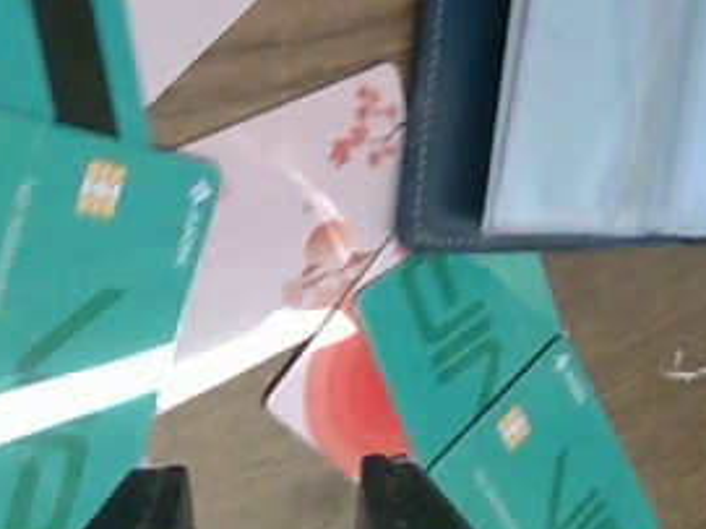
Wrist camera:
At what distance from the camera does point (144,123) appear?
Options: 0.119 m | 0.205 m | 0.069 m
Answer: 0.205 m
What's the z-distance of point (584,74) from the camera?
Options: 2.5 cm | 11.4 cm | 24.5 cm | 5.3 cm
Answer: 24.5 cm
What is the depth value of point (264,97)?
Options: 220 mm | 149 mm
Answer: 220 mm
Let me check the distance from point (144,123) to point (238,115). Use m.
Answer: 0.022 m.
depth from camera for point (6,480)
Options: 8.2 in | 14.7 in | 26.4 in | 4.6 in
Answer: 8.2 in
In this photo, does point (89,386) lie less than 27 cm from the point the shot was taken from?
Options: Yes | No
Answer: Yes
